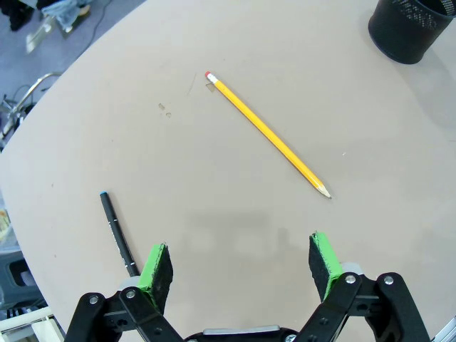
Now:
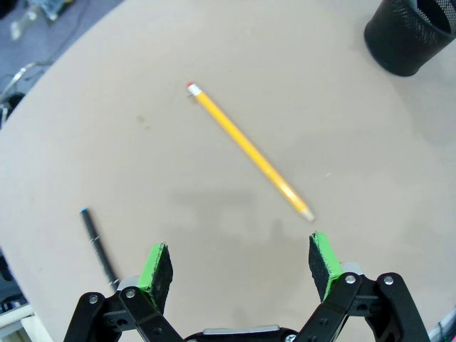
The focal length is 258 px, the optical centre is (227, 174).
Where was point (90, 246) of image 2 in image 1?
[108, 228]
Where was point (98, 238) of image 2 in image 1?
[117, 221]
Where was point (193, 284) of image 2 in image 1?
[211, 266]
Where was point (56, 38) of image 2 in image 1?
[72, 49]
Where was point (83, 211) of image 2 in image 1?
[102, 194]
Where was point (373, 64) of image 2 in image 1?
[379, 54]
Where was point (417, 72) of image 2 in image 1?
[422, 58]
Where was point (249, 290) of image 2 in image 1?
[268, 271]
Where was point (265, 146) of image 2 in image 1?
[281, 128]
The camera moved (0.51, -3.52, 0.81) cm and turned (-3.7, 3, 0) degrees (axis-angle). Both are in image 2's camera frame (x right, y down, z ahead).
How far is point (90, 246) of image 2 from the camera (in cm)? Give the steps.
Match in image 1: (108, 228)
Lens distortion: too large to triangulate
Estimated depth: about 26.0 cm
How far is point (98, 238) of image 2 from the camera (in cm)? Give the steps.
Match in image 1: (117, 221)
Lens distortion: too large to triangulate
Estimated depth: about 25.6 cm
